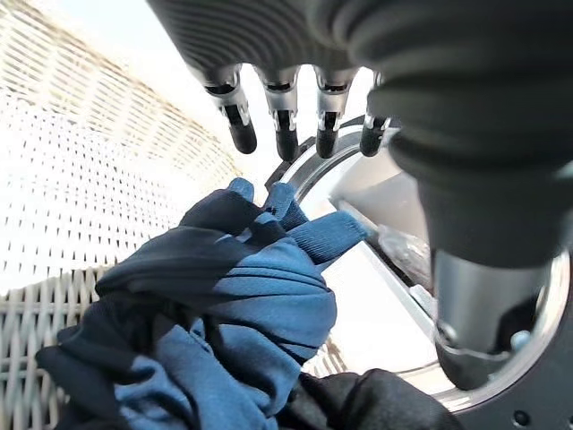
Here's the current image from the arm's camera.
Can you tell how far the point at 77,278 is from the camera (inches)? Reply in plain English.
The depth of the point at 77,278 is 6.2 in.
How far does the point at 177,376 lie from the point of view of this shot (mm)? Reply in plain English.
Along the camera's viewing axis, the point at 177,376 is 115 mm out.
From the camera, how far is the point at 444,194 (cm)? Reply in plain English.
The depth of the point at 444,194 is 6.3 cm.
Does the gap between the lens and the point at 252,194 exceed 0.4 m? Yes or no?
no
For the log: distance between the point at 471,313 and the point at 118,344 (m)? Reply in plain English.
Taking depth into account, the point at 471,313 and the point at 118,344 are 0.139 m apart.
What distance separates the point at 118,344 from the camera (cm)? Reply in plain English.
From the lens, the point at 118,344 is about 12.3 cm away.
